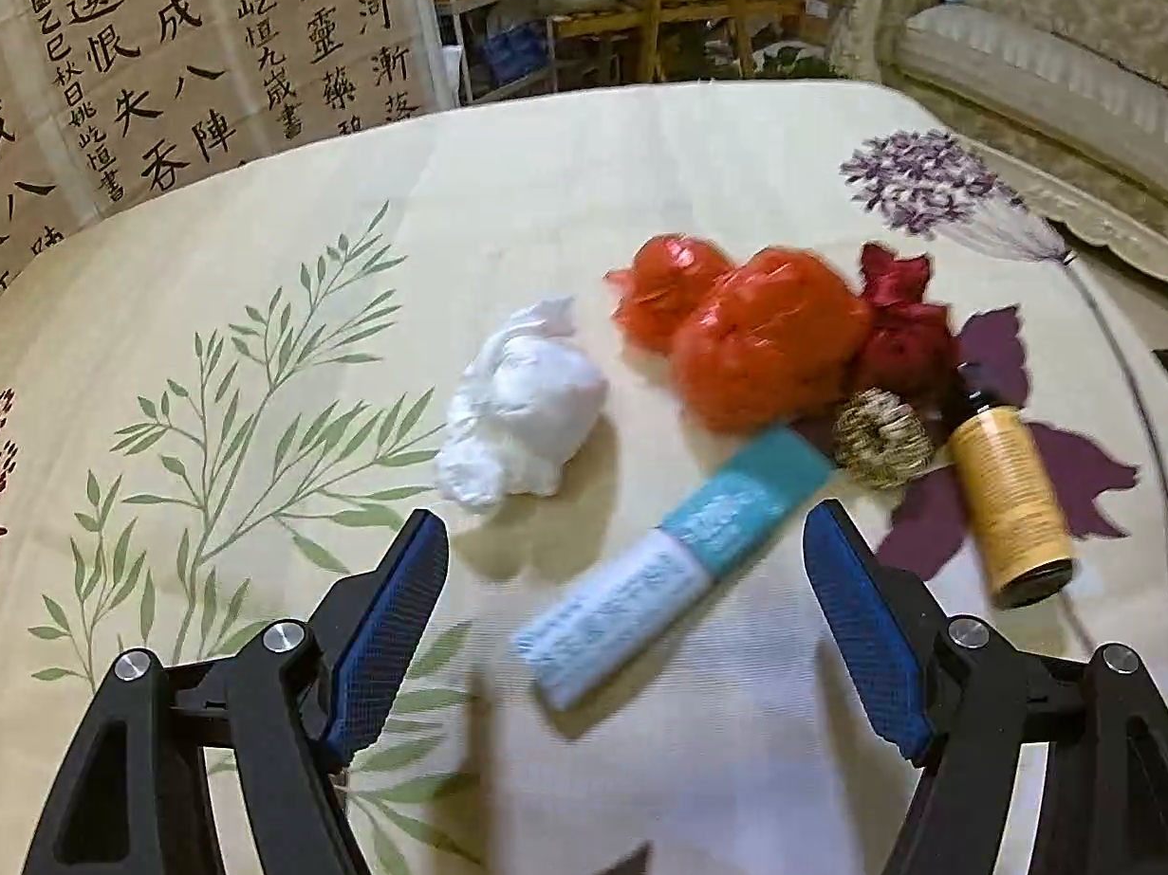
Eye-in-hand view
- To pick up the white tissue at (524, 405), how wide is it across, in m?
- Probably around 0.036 metres.
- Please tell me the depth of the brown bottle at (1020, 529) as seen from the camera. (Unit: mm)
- 116 millimetres from the camera.
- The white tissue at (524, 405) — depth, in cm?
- The depth is 13.5 centimetres.
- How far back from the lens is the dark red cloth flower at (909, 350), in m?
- Looks like 0.149 metres.
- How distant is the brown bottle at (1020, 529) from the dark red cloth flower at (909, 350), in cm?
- Looks like 5.9 centimetres.
